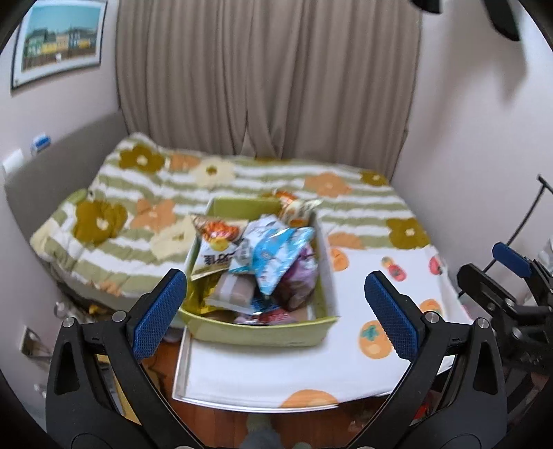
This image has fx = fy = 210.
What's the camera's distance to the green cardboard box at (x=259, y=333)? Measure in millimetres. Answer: 291
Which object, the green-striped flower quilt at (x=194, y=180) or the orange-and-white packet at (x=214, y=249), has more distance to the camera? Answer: green-striped flower quilt
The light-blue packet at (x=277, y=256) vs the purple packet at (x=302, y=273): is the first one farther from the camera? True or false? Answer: False.
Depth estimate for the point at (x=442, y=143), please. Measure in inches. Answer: 36.5
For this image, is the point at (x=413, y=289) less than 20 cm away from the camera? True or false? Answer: False.
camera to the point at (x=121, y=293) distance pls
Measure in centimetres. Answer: 56.6
